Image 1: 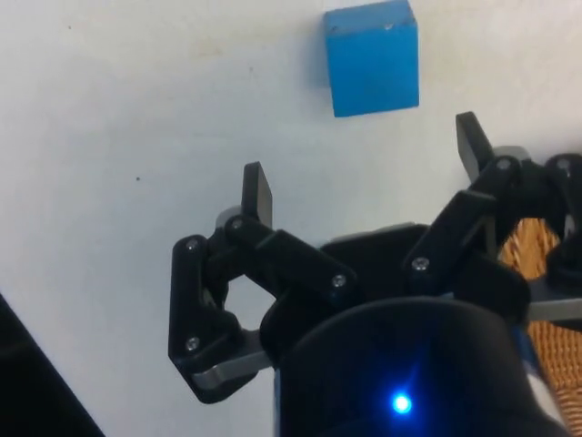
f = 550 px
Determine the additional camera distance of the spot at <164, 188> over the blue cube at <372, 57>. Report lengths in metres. 0.117
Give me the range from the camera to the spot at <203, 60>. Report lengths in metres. 0.362
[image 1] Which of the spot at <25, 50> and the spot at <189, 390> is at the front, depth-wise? spot at <25, 50>
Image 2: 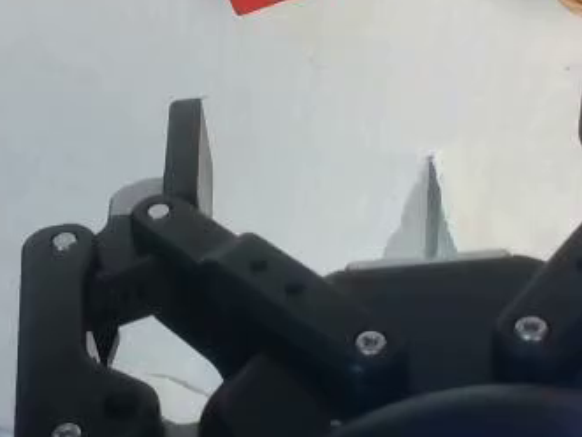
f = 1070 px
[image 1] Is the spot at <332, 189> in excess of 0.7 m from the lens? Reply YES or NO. NO
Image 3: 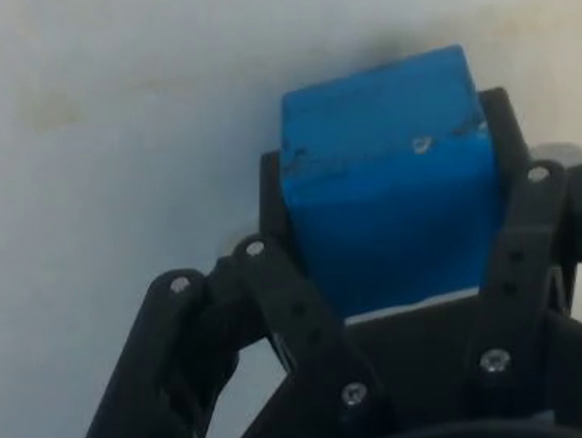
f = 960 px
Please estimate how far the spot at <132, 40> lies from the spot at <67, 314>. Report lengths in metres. 0.113
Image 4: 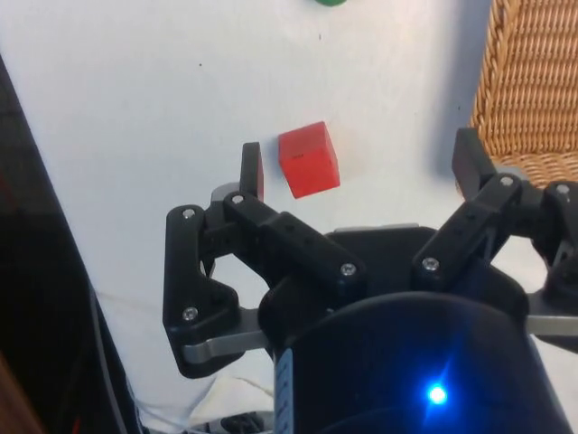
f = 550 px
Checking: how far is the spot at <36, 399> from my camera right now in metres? 1.191
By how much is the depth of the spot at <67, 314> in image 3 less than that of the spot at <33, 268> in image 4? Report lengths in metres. 1.211
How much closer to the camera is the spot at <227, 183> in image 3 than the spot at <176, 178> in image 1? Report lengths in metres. 0.096
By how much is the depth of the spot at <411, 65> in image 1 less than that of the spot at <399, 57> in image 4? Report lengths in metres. 0.201
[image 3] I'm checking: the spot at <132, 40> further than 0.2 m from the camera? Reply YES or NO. YES
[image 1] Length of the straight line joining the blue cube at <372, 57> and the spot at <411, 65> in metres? 0.022
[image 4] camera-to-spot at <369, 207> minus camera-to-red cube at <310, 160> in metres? 0.101
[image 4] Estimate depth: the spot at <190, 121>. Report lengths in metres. 0.553
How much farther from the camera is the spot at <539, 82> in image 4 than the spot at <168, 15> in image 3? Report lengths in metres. 0.221
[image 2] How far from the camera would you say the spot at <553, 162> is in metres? 0.703
